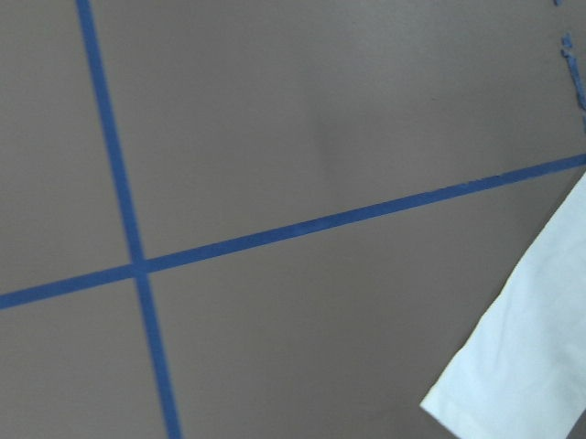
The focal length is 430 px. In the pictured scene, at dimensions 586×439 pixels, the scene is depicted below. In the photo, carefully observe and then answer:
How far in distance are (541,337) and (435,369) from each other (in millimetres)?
97

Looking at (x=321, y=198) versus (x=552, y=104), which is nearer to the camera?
(x=321, y=198)

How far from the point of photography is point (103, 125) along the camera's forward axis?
31.8 centimetres

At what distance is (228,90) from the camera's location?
33.6 centimetres

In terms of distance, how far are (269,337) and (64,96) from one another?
0.237 meters

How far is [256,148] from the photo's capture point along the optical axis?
1.105ft

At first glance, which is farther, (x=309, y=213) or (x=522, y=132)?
(x=522, y=132)

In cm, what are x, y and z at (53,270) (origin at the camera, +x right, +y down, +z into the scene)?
(-17.3, 3.5, 30.6)

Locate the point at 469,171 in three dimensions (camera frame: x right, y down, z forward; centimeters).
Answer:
(15.1, -4.3, 36.6)

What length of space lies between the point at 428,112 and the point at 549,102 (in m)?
0.117

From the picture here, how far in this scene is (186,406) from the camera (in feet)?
1.036

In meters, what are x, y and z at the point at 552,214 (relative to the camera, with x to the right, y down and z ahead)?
(0.230, -0.007, 0.378)

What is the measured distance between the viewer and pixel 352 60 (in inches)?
13.94

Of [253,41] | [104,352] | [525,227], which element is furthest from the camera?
[525,227]

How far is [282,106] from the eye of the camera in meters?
0.342

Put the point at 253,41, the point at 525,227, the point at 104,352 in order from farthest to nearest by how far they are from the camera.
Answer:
the point at 525,227
the point at 253,41
the point at 104,352

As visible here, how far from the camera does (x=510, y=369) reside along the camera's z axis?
0.353 metres

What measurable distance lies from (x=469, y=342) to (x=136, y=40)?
1.177 feet

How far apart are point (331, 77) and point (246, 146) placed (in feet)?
0.302

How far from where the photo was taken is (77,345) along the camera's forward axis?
1.003 feet

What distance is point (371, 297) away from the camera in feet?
1.133

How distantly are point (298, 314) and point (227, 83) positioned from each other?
19.0 centimetres
